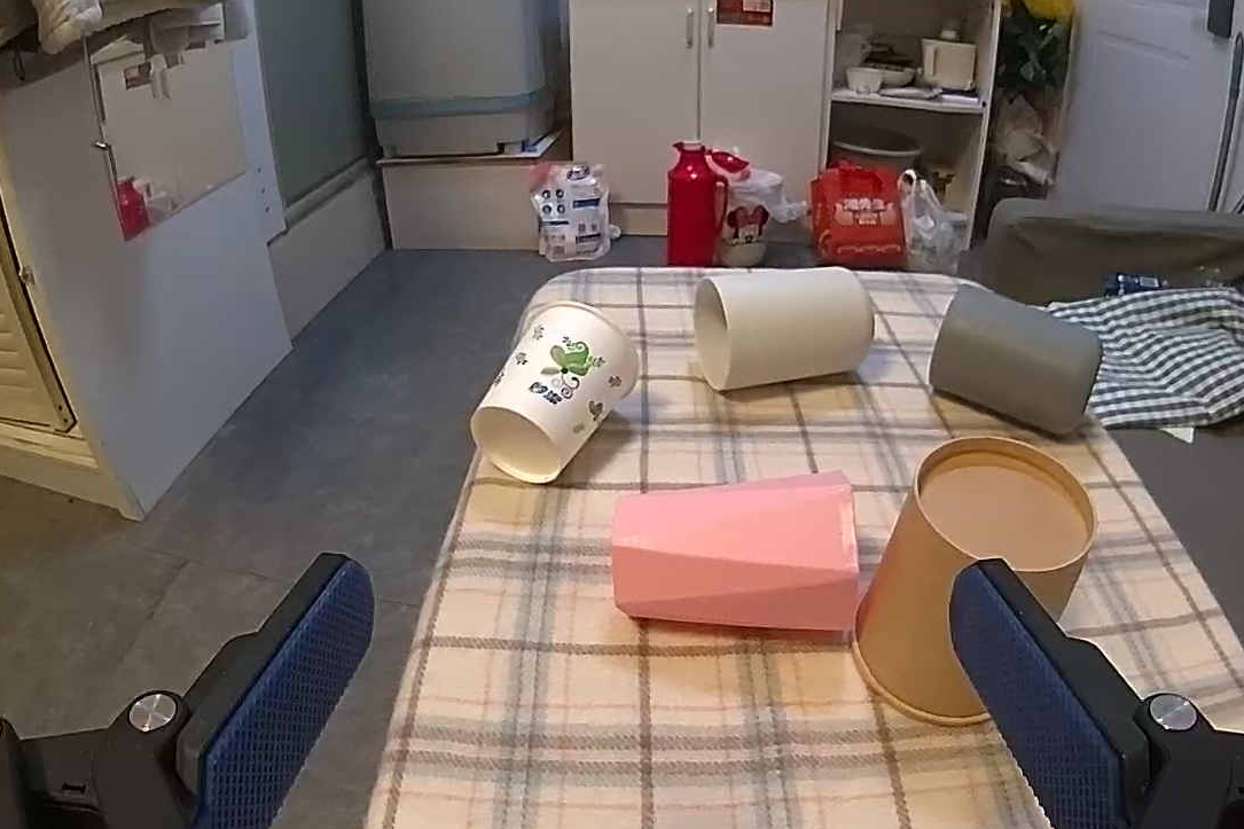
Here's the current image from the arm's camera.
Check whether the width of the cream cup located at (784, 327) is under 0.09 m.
yes
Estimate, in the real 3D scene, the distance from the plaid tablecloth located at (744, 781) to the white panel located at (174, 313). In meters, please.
1.302 m
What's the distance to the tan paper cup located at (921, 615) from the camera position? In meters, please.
0.233 m
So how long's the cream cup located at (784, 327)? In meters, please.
0.120 m
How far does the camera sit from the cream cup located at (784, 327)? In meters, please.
0.418 m
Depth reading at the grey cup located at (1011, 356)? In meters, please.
0.392 m
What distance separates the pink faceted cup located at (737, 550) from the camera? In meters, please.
0.264 m
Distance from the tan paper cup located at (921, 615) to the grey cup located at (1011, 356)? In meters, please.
0.221 m
